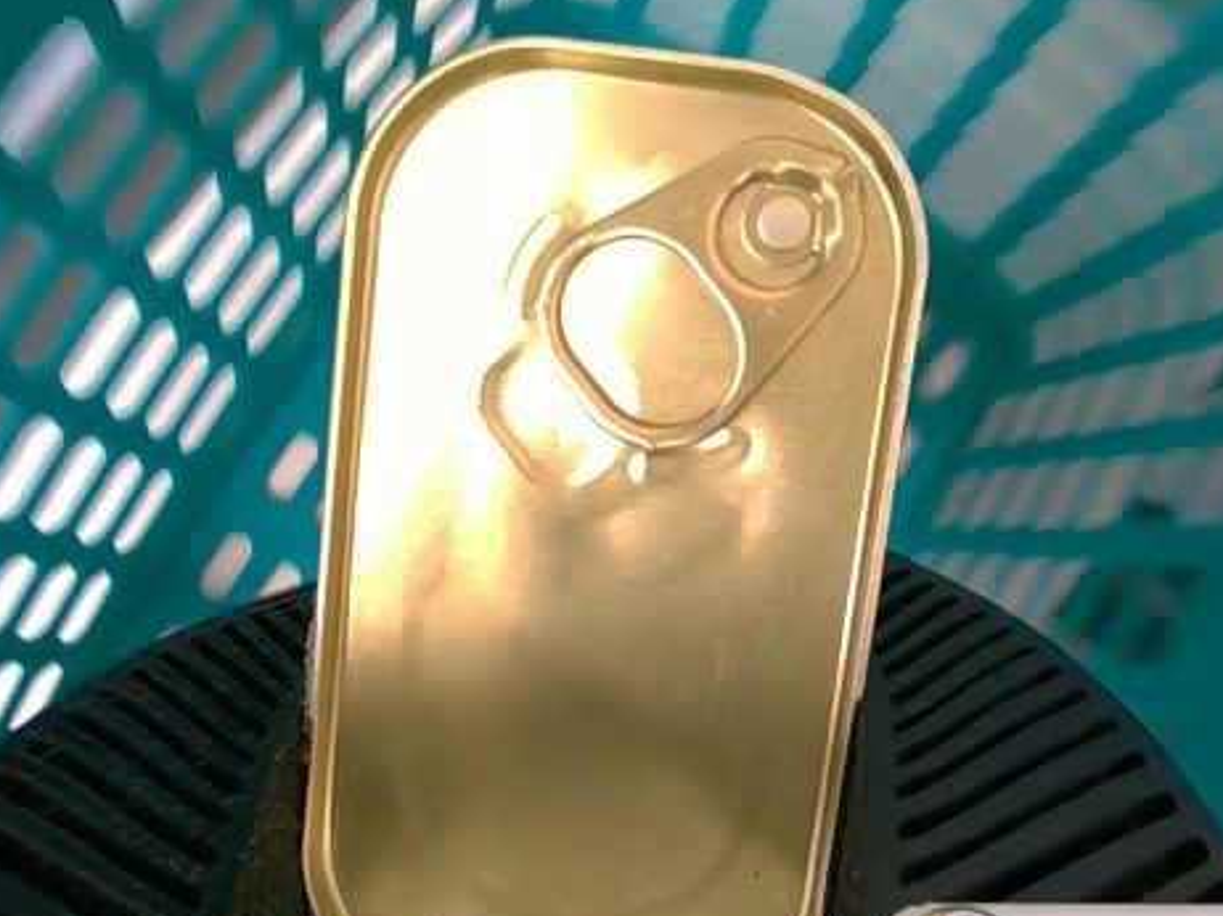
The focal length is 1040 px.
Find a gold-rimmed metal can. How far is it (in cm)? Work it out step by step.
Pixel: (636, 268)
Edge pixels: (326, 512), (878, 575)
Size in the image = sqrt((878 - 326)**2 + (575 - 512)**2) = 556 px
Actual size ~ 5.3 cm
Depth = focal length * actual size / size in the image = 1040 * 5.3 / 556 = 9.9 cm
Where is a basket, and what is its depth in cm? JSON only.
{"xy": [1205, 448], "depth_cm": 22.4}
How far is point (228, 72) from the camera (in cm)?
22.6
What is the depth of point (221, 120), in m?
0.233
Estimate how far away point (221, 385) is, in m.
0.294
